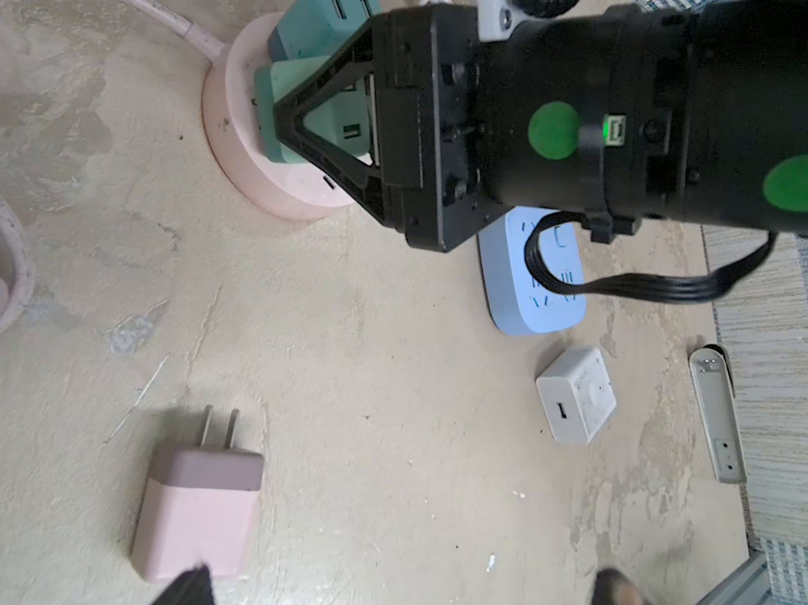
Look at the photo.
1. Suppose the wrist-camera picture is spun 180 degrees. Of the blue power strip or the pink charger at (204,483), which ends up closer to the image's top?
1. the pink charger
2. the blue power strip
1
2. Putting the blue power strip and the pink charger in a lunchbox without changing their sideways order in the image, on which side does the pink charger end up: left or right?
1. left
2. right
1
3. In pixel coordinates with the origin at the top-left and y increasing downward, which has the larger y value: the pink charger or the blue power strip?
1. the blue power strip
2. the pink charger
2
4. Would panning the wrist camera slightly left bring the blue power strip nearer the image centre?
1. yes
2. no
2
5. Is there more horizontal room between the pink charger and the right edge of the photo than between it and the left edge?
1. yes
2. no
1
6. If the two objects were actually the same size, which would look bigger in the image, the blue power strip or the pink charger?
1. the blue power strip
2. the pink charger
2
